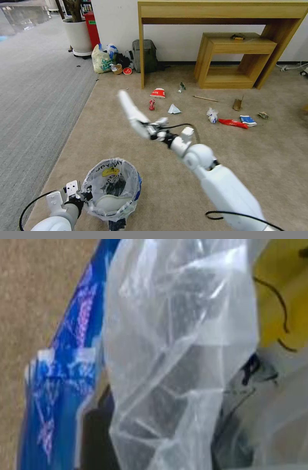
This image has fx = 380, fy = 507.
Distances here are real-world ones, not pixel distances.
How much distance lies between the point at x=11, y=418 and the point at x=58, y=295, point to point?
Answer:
roughly 11 centimeters
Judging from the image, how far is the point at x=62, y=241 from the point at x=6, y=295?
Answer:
roughly 8 centimeters
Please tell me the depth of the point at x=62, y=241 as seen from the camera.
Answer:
roughly 41 centimeters
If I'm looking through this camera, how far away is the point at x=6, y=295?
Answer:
roughly 37 centimeters
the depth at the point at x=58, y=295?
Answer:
roughly 39 centimeters
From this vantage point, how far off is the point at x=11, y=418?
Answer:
roughly 34 centimeters
